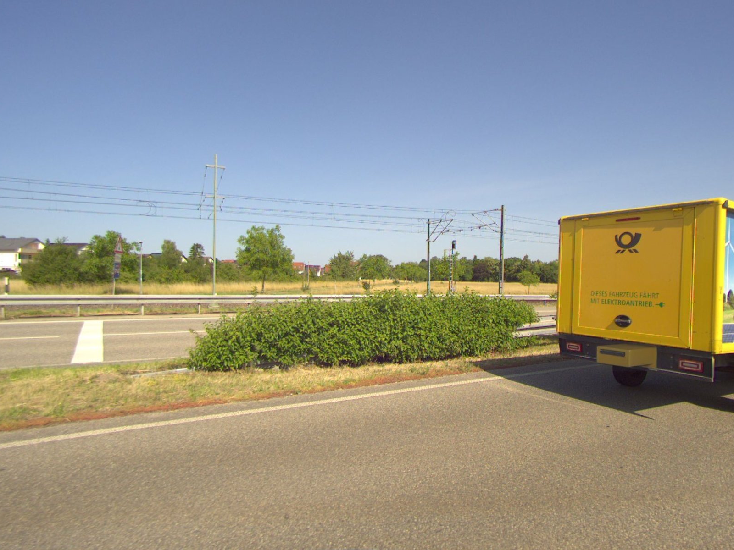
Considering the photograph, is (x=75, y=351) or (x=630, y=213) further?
(x=75, y=351)

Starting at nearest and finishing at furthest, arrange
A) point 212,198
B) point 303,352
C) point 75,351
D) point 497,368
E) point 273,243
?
point 497,368
point 303,352
point 75,351
point 212,198
point 273,243

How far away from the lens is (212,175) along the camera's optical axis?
2555 centimetres

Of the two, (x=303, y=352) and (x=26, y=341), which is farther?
(x=26, y=341)

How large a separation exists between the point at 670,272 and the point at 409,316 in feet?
17.1

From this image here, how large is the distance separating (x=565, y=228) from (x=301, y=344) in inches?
188

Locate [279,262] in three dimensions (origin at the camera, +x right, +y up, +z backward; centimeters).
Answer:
(-857, 117, -4382)

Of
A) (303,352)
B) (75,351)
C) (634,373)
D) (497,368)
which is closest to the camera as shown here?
(634,373)

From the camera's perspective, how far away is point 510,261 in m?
5.33

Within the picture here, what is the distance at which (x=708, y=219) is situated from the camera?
445cm

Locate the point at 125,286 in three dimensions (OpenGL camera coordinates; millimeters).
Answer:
(-24361, -1087, -44925)

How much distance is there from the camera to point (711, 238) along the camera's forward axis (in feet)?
14.9

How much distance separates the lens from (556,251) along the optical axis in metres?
4.83

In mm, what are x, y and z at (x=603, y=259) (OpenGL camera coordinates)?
(2285, 144, -4415)

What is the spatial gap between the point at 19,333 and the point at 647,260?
12.8 meters

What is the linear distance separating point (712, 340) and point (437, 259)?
51.0 metres

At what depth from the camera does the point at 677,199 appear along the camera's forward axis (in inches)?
166

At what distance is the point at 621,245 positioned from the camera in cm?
427

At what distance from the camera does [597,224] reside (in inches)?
176

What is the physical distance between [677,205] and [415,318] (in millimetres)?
5320

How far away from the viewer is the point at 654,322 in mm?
4026

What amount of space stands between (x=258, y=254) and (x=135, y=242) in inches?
428

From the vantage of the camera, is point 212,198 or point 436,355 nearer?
point 436,355
